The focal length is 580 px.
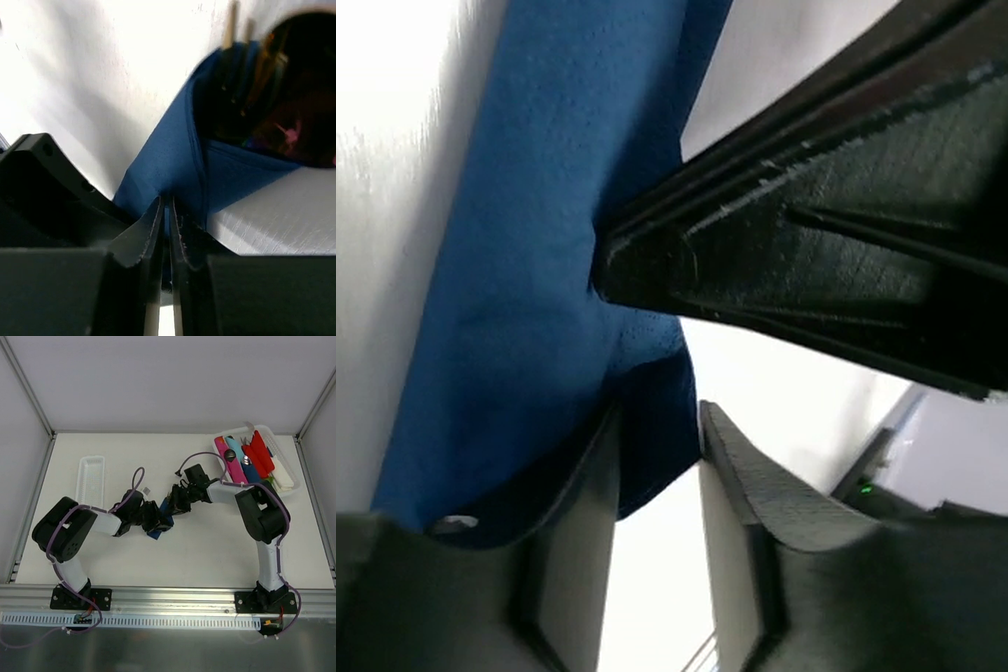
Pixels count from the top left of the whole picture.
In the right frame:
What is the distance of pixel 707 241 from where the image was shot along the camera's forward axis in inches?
3.95

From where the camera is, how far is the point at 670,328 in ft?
0.466

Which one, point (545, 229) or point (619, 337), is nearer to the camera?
point (545, 229)

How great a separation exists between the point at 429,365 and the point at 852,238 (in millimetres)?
76

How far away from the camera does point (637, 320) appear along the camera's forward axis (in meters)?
0.134

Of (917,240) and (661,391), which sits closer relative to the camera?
(917,240)

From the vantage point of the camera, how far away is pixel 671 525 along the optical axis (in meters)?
0.218

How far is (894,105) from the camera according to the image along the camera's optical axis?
0.086 meters

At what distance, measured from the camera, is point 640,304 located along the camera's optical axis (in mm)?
109

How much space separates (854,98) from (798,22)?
0.080m

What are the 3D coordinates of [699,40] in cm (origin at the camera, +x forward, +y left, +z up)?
(11.6, -0.5, 5.9)

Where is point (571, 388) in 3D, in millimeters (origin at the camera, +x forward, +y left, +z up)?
(121, 22, -11)

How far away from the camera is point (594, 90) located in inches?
3.84

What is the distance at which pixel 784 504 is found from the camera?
83 mm

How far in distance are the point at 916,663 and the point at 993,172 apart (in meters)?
0.087

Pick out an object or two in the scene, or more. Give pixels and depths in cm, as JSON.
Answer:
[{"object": "paper napkin", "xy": [528, 280], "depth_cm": 10.3}]

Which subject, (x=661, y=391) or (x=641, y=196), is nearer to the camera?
(x=641, y=196)

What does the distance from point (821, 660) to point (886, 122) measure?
7.4cm
